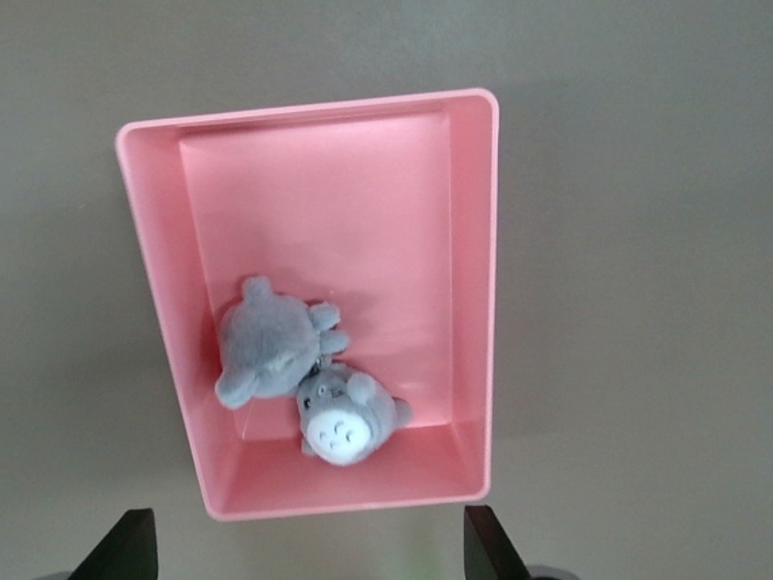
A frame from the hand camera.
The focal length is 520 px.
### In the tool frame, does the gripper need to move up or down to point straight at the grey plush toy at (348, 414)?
Down.

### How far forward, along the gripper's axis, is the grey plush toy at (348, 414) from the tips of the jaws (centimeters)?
27.3 cm.

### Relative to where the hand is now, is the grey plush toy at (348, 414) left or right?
Right.

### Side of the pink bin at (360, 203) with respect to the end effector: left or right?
Right.

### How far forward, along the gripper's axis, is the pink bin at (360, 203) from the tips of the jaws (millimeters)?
293 mm.

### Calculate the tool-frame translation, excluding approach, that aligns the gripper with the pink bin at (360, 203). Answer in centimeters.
2.7 cm right, 13.0 cm up.

